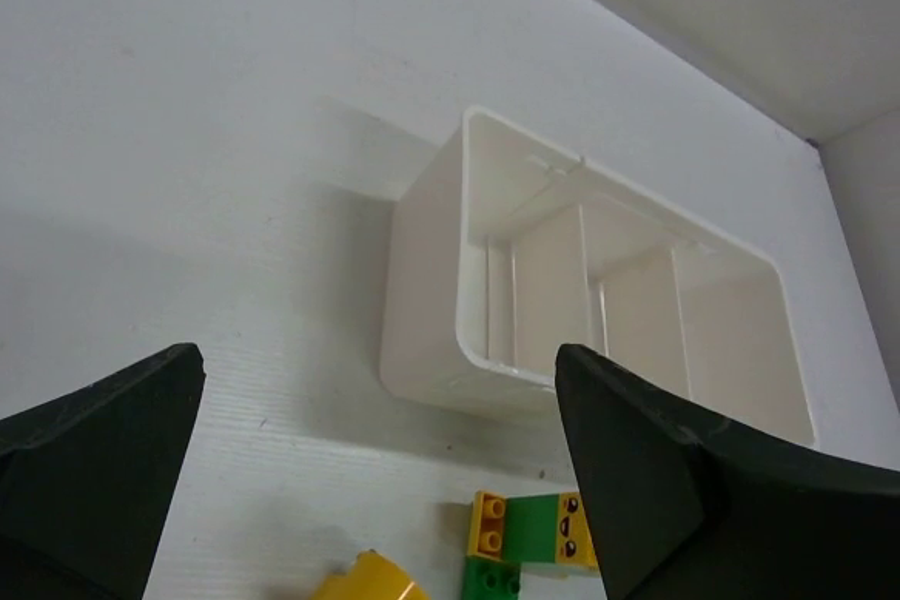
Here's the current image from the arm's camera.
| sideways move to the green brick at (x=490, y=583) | 0.048m to the right |
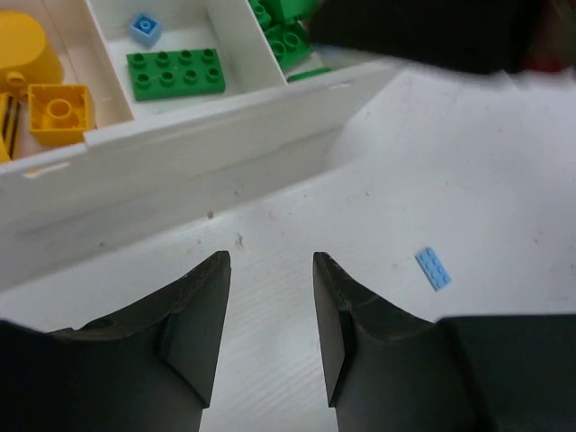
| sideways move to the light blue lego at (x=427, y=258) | 0.114m to the right |
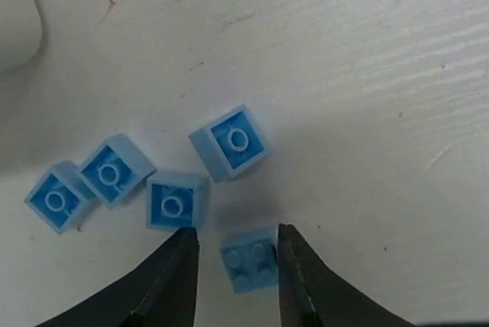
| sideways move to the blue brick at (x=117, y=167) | 0.035m to the left |
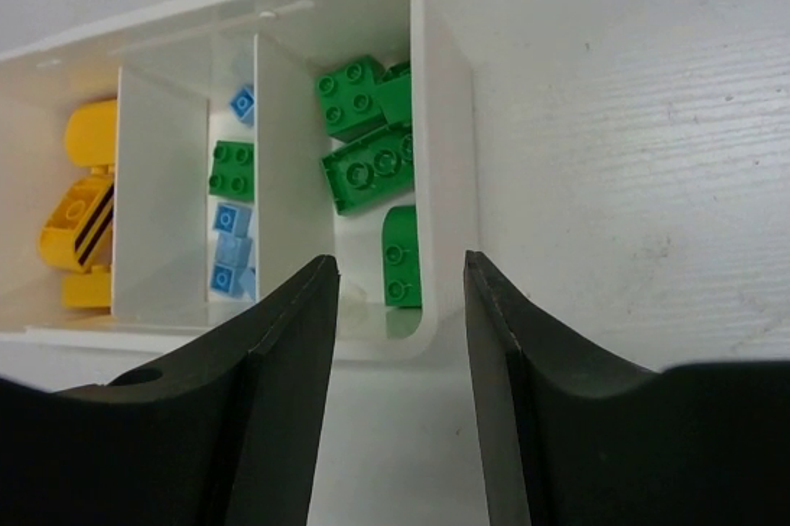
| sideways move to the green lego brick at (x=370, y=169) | 0.018m to the left |
